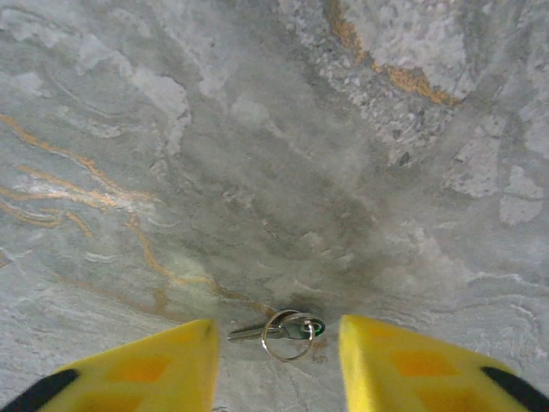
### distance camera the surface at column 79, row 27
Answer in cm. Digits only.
6.6

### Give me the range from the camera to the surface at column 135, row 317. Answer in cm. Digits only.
10.1

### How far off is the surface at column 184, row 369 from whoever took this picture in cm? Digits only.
6.5

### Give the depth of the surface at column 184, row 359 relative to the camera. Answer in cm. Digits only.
6.9

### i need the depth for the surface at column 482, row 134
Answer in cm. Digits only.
7.8

